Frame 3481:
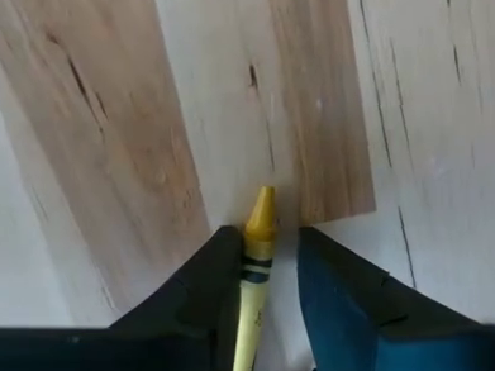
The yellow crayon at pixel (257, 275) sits 10.3 cm from the camera.
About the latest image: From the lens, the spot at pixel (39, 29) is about 9.0 cm away.
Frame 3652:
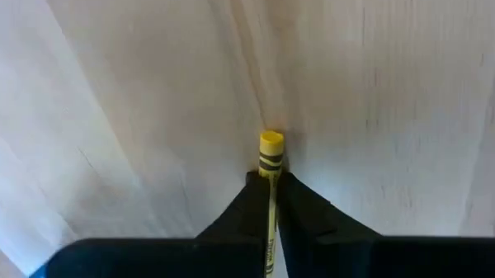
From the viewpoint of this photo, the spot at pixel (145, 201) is 11.4 cm away.
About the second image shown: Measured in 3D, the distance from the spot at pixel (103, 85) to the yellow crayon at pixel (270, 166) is 6.4 cm.
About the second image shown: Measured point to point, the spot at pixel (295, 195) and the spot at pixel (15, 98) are 10.2 cm apart.
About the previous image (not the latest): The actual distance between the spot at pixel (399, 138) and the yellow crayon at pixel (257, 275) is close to 4.8 cm.
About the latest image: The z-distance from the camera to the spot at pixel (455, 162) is 10.2 cm.
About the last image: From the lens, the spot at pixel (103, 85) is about 9.1 cm away.
